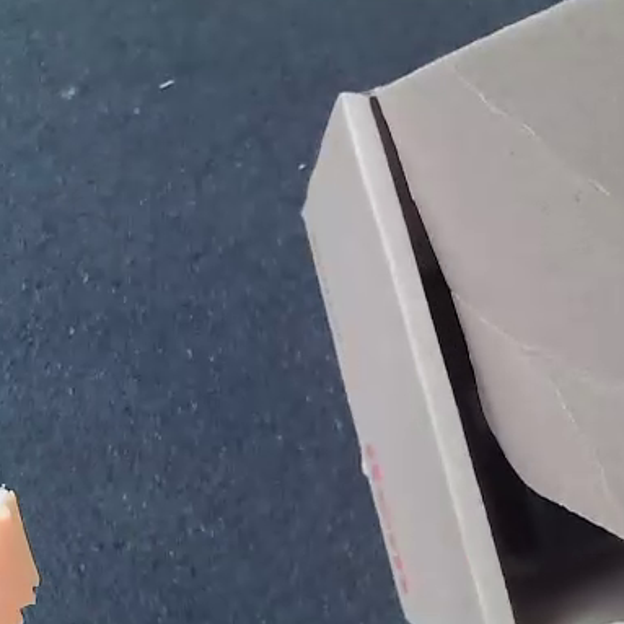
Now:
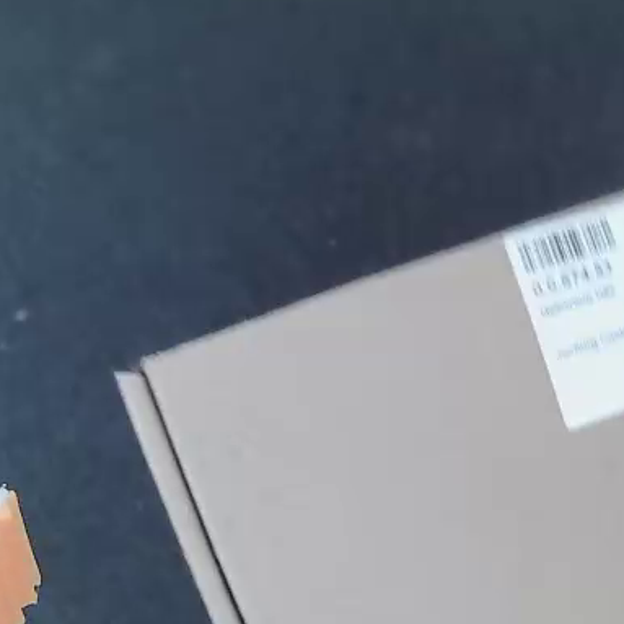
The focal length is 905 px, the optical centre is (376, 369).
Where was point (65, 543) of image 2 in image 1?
[163, 339]
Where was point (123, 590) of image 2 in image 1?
[220, 404]
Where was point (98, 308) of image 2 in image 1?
[258, 96]
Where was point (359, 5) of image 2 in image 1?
out of view
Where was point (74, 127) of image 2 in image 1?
out of view
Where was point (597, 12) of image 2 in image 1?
out of view
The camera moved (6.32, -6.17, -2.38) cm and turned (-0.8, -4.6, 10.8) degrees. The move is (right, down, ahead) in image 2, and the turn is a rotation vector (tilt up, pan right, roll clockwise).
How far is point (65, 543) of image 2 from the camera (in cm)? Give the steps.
Same point in image 1: (163, 339)
Lens distortion: too large to triangulate
Depth ≈ 28.5 cm
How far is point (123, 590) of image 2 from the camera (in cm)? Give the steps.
Same point in image 1: (220, 404)
Lens distortion: too large to triangulate
Depth ≈ 28.5 cm
